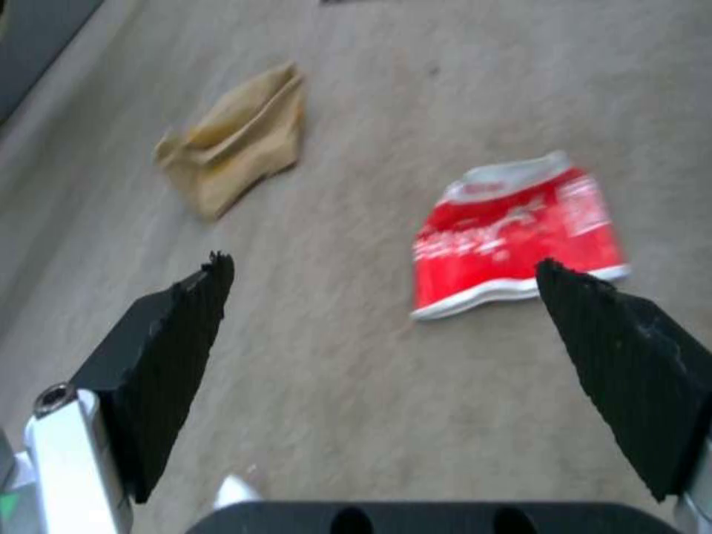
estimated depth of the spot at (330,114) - 46.7 cm
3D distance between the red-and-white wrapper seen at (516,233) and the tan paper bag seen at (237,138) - 31.2 cm
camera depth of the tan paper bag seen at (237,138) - 42.1 cm
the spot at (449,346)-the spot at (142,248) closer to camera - the spot at (449,346)
